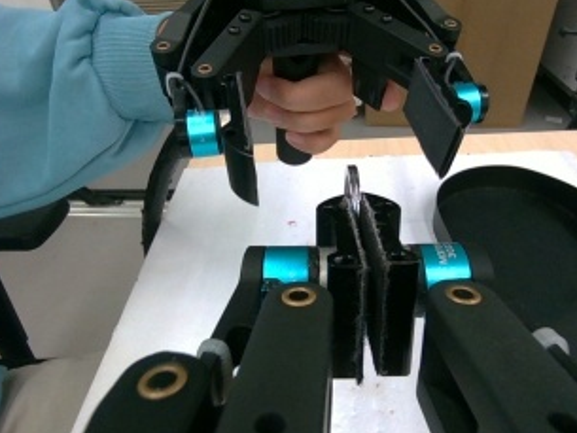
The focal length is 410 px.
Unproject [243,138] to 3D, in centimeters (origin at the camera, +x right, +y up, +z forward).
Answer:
(-1.4, 2.4, 13.1)

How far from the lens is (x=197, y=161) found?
0.568m

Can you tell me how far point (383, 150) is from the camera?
56.4 cm

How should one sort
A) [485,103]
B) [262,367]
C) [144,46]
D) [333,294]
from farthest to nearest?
1. [144,46]
2. [485,103]
3. [333,294]
4. [262,367]

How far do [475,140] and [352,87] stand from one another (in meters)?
0.433

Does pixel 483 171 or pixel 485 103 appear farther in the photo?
pixel 483 171

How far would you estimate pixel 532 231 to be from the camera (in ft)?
1.298

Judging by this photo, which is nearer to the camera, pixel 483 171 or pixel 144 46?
pixel 144 46

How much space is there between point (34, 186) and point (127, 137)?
0.249 ft

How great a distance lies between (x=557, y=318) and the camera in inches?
12.45

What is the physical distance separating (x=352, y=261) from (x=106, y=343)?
1215mm

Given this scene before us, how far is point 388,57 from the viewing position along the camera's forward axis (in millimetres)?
167

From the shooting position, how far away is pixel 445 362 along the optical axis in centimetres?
6.2

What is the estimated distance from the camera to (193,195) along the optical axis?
498 mm

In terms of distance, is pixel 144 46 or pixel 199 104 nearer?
pixel 199 104

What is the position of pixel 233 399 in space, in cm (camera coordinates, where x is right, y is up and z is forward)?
(-0.6, -2.2, 4.9)

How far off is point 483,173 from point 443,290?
0.423 m

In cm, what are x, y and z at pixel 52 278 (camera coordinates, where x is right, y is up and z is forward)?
(-75.5, -20.0, 135.7)

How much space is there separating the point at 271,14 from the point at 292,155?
0.105 m

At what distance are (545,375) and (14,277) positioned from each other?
162.6cm

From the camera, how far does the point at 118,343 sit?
339 mm

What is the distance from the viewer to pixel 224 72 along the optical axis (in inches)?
5.80

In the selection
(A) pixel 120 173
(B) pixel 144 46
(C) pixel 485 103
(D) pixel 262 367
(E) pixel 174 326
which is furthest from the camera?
(A) pixel 120 173
